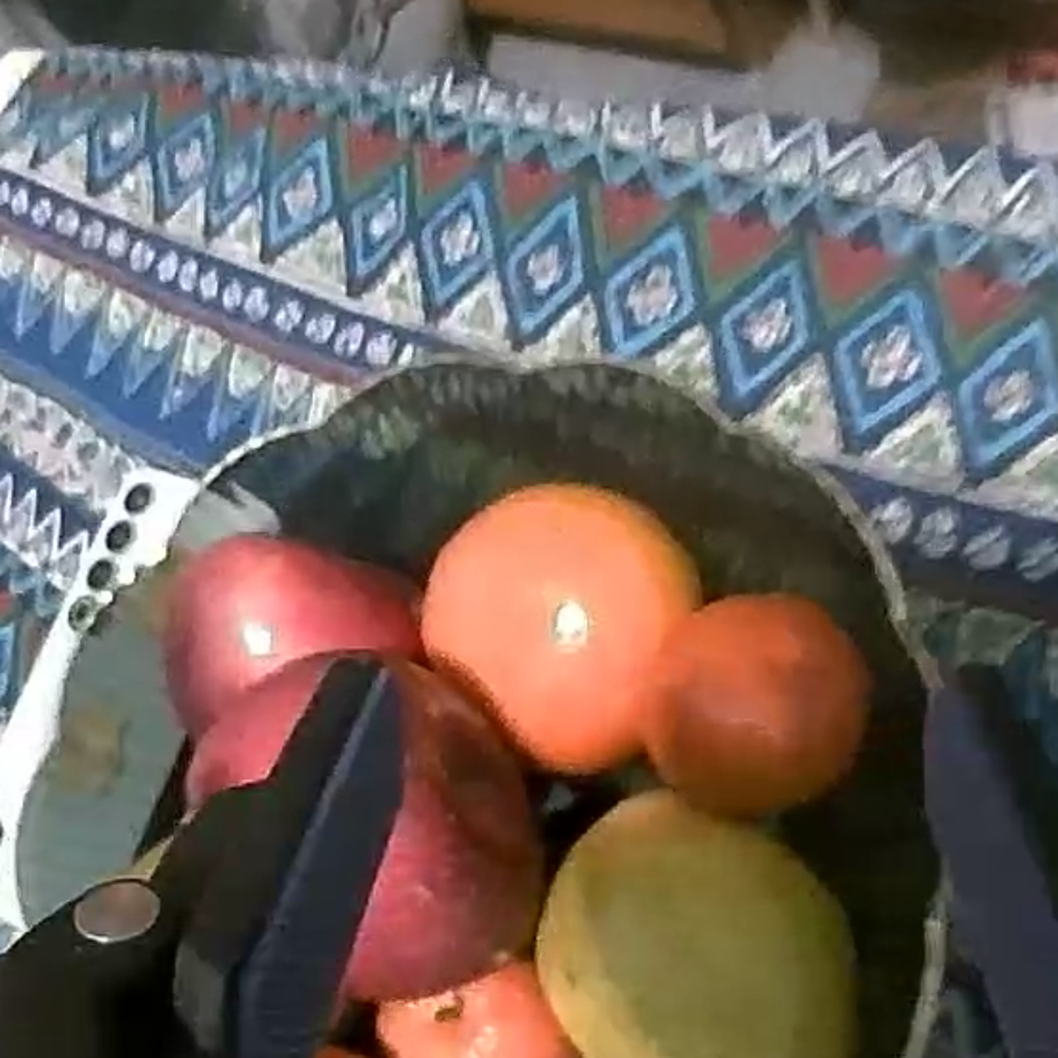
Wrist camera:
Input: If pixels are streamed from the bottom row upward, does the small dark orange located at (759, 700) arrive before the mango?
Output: No.
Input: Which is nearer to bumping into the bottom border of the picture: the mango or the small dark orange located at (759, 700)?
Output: The mango.
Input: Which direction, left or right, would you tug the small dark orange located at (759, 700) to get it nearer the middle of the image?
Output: Left.
